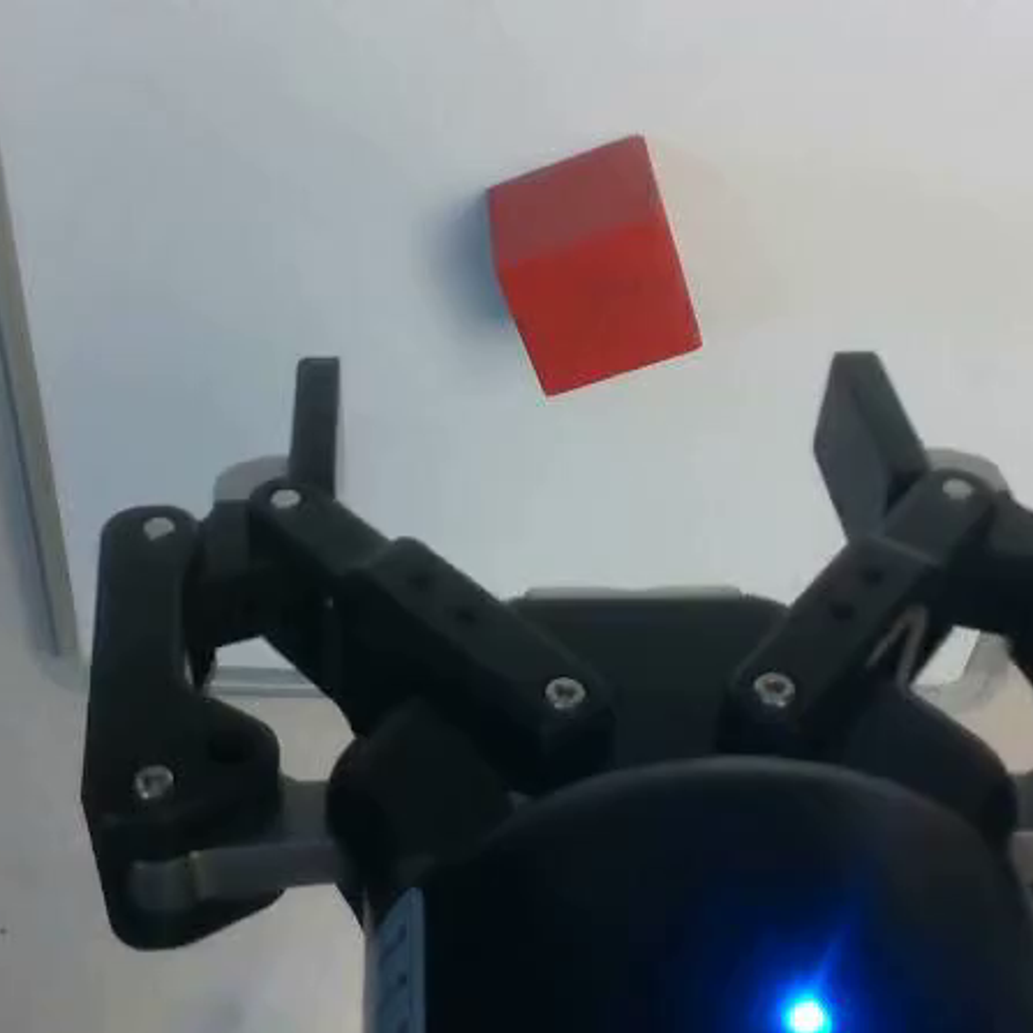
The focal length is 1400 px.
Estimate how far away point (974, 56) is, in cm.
40.9
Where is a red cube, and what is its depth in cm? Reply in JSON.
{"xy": [592, 264], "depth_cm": 39.0}
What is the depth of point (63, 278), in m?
0.46
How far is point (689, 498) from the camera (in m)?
0.52
